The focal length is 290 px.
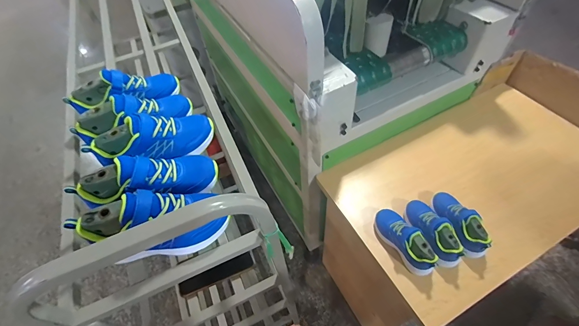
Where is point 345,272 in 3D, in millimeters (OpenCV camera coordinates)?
(221, 432, 1139)

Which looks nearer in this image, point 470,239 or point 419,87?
point 470,239

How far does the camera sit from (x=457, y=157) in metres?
0.88

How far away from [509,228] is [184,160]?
2.582 feet

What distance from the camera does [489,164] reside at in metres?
0.86

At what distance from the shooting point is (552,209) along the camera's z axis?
757 mm

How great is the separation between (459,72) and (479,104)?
16.3 centimetres

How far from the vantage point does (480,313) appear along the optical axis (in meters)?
1.24

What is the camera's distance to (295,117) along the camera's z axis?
0.73 metres

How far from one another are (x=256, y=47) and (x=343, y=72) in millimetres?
255

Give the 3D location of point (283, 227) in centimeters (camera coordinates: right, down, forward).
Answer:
(-3.2, 34.7, 155.9)

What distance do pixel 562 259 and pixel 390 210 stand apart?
49.13 inches

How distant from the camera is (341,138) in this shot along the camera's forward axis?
0.78 m

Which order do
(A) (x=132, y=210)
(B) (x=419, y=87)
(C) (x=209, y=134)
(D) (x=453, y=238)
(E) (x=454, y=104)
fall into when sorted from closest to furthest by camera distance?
1. (A) (x=132, y=210)
2. (C) (x=209, y=134)
3. (D) (x=453, y=238)
4. (B) (x=419, y=87)
5. (E) (x=454, y=104)

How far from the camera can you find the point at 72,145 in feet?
1.80

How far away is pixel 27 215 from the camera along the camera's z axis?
5.251ft

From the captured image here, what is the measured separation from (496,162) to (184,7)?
1.45 metres

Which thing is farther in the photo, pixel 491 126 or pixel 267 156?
pixel 267 156

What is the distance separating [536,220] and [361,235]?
449 mm

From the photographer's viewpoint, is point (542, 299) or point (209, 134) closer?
point (209, 134)

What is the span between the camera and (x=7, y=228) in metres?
1.58

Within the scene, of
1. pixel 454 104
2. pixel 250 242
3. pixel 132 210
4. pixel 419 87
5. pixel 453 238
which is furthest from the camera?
pixel 454 104

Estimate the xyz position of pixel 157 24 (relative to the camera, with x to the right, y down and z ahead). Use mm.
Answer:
(-641, -673, 1395)
